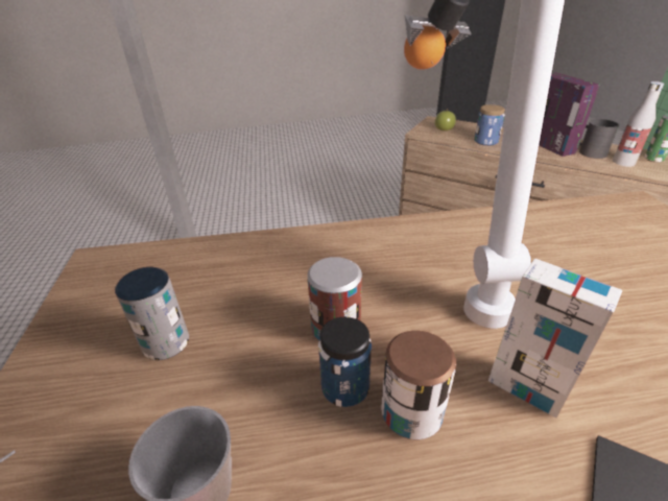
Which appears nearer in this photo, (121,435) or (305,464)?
(305,464)

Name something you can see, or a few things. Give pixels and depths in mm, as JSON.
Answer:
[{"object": "cup", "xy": [184, 457], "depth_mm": 440}, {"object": "jar", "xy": [344, 361], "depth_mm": 455}, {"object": "can", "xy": [333, 291], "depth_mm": 521}]

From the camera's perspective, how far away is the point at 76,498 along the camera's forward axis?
42.8cm

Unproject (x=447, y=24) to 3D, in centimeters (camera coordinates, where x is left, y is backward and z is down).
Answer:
(-21.4, -76.7, -42.7)

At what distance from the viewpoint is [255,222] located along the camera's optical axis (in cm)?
222.7

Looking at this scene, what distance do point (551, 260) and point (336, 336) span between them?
0.481 m

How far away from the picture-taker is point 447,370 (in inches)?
16.37

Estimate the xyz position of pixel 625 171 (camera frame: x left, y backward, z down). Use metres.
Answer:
(-0.858, -1.194, -0.232)

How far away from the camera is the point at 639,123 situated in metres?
1.152

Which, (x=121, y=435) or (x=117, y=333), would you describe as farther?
(x=117, y=333)

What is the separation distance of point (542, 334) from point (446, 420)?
0.500ft

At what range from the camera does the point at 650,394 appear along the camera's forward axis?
51.1cm

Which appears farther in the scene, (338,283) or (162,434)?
(338,283)

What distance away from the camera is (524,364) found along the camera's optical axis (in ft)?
1.574

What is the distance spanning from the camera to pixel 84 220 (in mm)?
2289

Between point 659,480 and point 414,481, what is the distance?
0.252 m

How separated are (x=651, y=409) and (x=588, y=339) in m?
0.184

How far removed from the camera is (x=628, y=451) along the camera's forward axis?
447 millimetres
